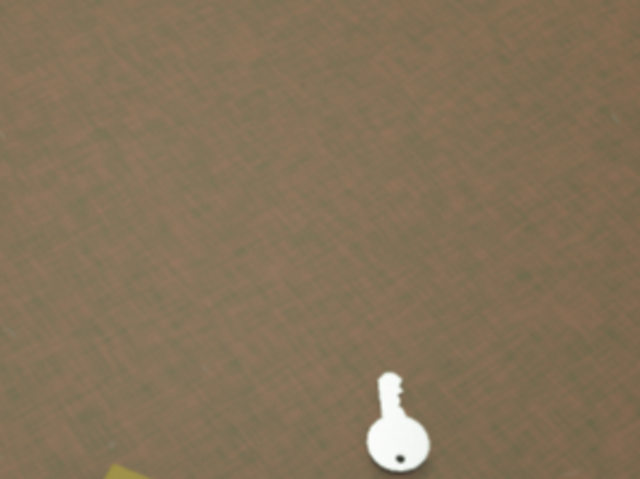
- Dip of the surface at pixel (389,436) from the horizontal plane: 0°
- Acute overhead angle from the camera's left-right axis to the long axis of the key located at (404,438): 77°
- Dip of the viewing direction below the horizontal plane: 53°
